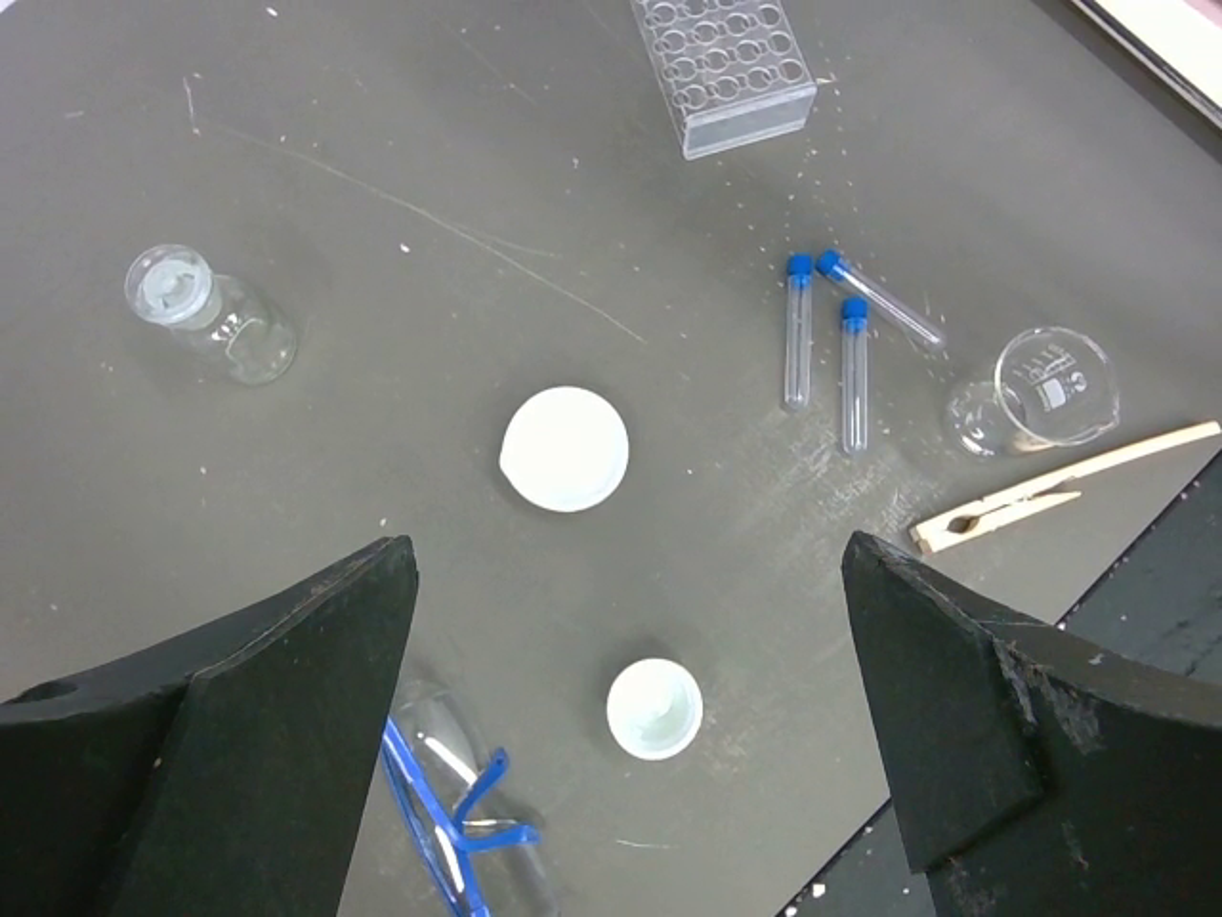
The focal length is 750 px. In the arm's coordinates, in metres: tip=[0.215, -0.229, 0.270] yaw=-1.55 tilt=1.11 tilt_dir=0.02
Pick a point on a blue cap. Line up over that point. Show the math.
Blue cap: at (829, 262)
Where the gripper would land: (633, 608)
Error right in the picture: about 0.112 m
Error up in the picture: about 0.191 m
Picture right, in the arm's axes = (cos(yaw), sin(yaw)) = (cos(-1.55), sin(-1.55)) = (0.021, -1.000)
Picture up, in the arm's axes = (-sin(yaw), cos(yaw)) = (1.000, 0.021)
Move = error right * picture right + error up * picture up = 0.112 * (0.021, -1.000) + 0.191 * (1.000, 0.021) = (0.193, -0.108) m
New position = tip + move = (0.215, -0.229) + (0.193, -0.108) = (0.408, -0.337) m
Length of the move = sqrt(0.193^2 + (-0.108)^2) = 0.221 m
Lined up to begin with (within 0.02 m)? 0.221 >= 0.02, so no
